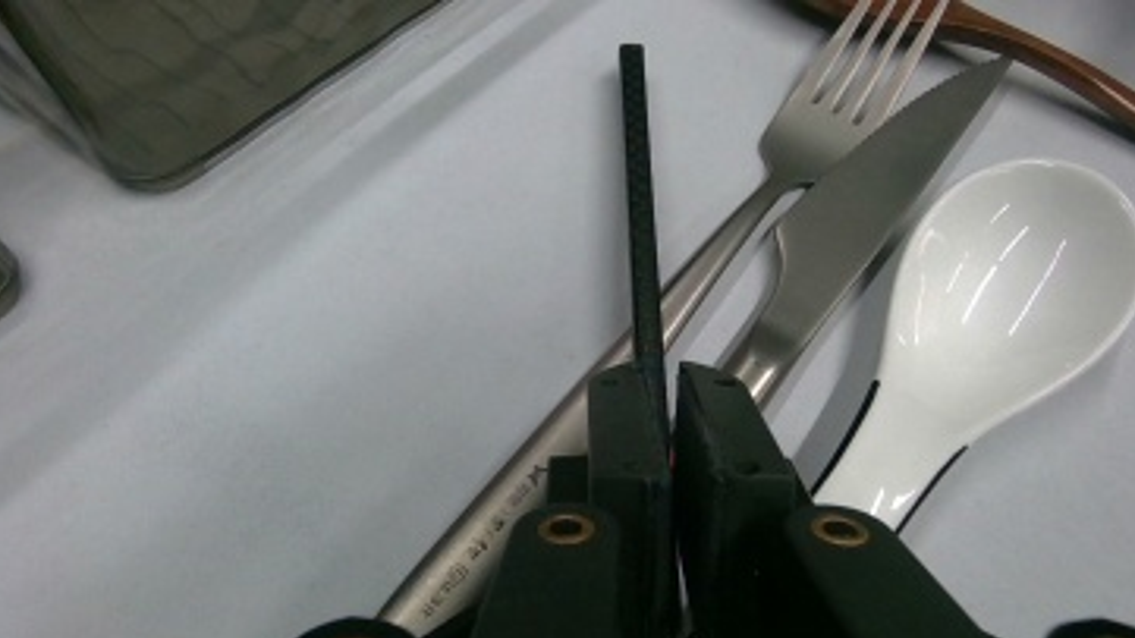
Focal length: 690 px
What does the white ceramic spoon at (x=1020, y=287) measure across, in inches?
1.3 in

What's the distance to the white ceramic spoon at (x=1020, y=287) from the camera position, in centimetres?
13.5 cm

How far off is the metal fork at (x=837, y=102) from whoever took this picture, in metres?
0.174 m

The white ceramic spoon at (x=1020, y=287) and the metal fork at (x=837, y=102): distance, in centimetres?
7.0 cm

